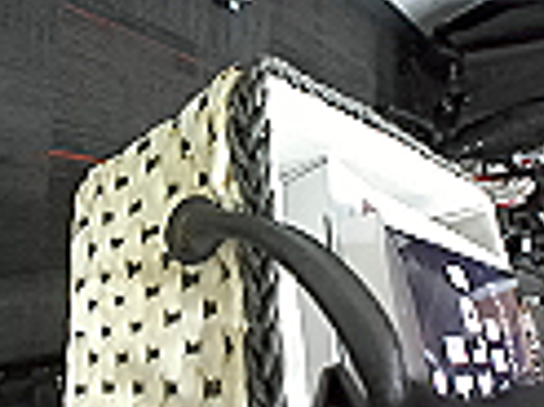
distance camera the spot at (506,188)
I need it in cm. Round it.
The camera is 208 centimetres from the spot at (506,188).

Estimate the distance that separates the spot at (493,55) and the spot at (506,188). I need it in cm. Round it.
They're about 91 centimetres apart.

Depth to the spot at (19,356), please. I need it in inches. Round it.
Looks like 29 inches.

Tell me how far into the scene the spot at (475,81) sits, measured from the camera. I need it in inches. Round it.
57 inches or so.

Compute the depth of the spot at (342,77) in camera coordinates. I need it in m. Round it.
Roughly 1.60 metres from the viewpoint.

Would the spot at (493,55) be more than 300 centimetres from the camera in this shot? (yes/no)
no

